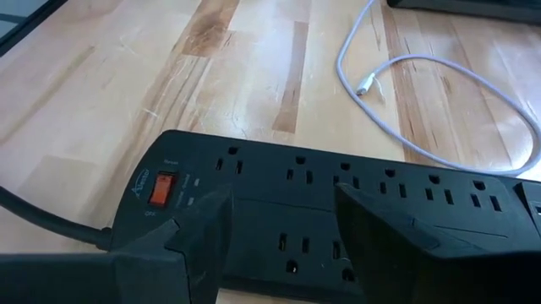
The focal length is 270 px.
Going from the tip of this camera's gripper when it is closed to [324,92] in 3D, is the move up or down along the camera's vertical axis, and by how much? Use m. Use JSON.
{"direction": "up", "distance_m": 0.075}

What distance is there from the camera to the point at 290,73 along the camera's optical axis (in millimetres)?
278

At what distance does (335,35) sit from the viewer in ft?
1.05

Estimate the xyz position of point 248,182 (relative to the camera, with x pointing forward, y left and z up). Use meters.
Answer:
(0.175, 0.013, -0.020)

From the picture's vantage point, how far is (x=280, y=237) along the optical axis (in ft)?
0.52

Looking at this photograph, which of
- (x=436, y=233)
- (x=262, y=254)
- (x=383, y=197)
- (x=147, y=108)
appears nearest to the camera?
(x=436, y=233)

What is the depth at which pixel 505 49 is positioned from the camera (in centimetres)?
32.6

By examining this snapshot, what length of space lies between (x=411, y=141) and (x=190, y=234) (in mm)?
224

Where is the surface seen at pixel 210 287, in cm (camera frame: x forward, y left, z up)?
(7.6, 1.6, -3.8)

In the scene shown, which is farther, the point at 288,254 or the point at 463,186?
the point at 463,186

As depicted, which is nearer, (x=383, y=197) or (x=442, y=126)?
(x=383, y=197)

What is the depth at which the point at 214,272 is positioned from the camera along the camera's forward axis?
0.257 ft

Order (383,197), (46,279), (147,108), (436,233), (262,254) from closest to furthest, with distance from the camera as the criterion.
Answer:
(46,279) < (436,233) < (262,254) < (383,197) < (147,108)

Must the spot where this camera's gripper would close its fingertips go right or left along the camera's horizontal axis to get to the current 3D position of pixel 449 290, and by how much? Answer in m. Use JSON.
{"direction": "right", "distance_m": 0.023}

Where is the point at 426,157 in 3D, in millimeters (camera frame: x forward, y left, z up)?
(227, -131, -6)

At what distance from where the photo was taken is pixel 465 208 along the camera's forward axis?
6.80 inches

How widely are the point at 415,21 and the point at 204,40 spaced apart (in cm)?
26.8

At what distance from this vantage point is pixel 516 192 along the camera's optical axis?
0.18m

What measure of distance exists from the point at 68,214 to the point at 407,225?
0.21 m

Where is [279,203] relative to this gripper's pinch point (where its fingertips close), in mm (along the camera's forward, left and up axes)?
(59, 4, -14)

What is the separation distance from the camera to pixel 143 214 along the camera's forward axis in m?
0.16

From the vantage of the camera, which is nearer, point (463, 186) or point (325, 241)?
point (325, 241)

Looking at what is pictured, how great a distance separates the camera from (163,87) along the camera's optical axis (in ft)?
0.84

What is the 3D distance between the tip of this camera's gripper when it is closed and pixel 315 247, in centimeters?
6.0

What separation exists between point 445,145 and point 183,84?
24.2cm

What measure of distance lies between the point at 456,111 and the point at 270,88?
179 mm

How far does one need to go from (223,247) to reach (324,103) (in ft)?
0.64
